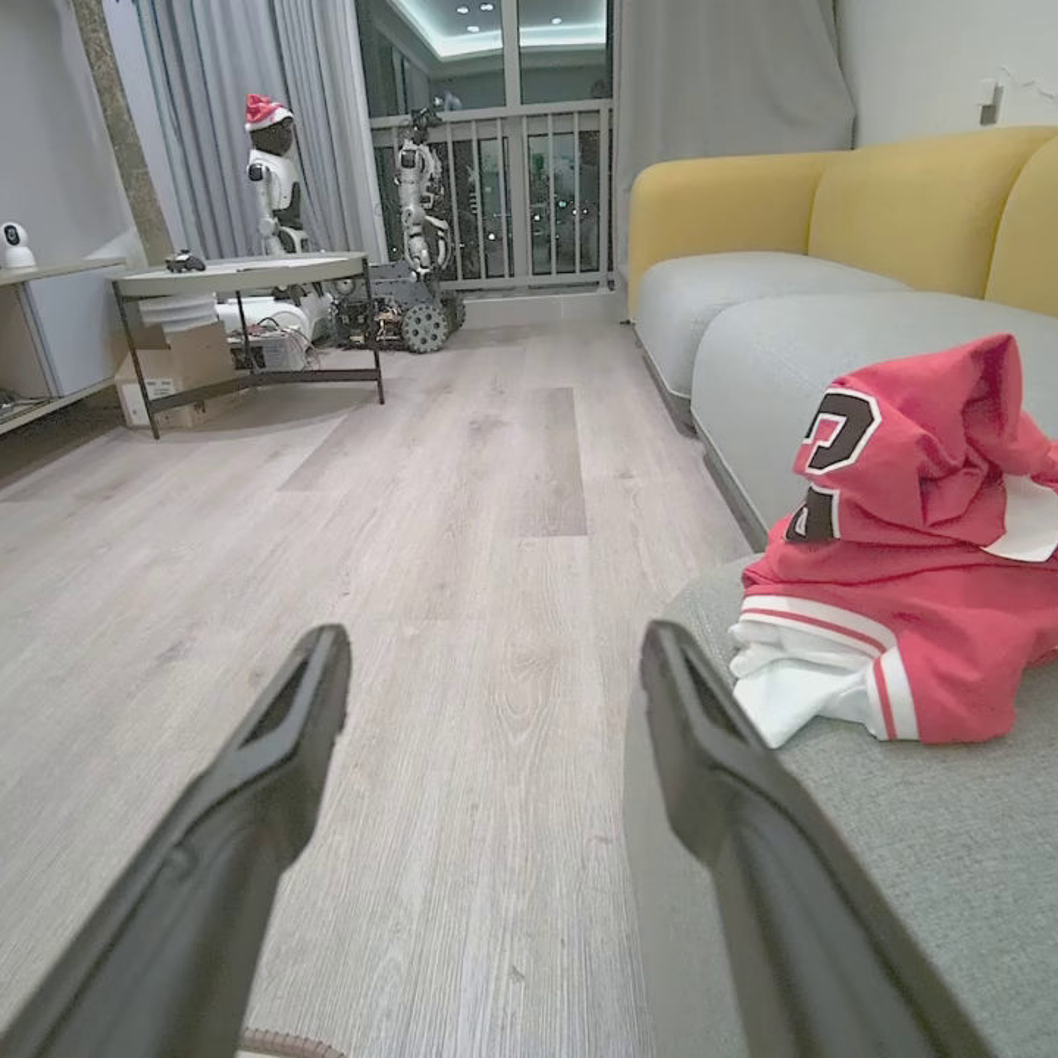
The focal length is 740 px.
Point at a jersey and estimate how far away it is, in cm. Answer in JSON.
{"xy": [977, 548], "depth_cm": 35.1}
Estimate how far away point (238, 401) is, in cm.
262.6
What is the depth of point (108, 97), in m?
2.60
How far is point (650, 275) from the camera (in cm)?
254.0
